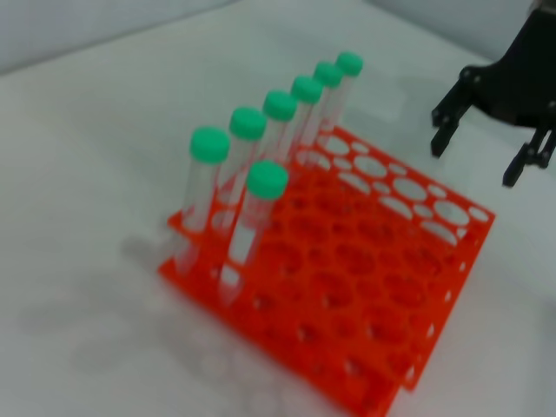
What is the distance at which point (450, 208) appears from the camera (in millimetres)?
500

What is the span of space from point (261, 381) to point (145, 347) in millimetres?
71

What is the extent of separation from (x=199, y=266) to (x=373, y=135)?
11.73 inches

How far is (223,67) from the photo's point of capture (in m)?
0.583

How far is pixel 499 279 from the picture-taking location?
45.2 cm

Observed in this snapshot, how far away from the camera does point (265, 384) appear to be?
1.036ft

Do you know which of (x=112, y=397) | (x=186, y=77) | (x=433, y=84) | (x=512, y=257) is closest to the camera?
(x=112, y=397)

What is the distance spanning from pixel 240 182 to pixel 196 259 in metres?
0.057

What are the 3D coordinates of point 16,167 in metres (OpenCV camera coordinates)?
(-0.185, -0.031, 0.385)

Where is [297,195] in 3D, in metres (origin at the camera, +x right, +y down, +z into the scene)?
(0.018, -0.011, 0.375)

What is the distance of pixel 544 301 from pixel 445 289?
159 mm

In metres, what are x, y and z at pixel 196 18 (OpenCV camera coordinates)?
(-0.092, -0.235, 0.650)

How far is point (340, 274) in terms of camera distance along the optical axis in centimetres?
32.6

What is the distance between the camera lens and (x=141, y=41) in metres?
0.572

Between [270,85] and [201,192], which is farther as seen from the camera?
[270,85]

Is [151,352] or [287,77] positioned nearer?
[151,352]

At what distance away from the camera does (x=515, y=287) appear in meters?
0.450

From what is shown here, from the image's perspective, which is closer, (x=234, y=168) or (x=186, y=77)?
(x=234, y=168)

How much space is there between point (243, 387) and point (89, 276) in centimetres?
11.9

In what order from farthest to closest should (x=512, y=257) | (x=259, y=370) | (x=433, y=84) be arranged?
(x=433, y=84)
(x=512, y=257)
(x=259, y=370)

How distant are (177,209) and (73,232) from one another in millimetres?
77

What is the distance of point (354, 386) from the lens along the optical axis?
314 millimetres

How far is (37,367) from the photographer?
28.5 centimetres
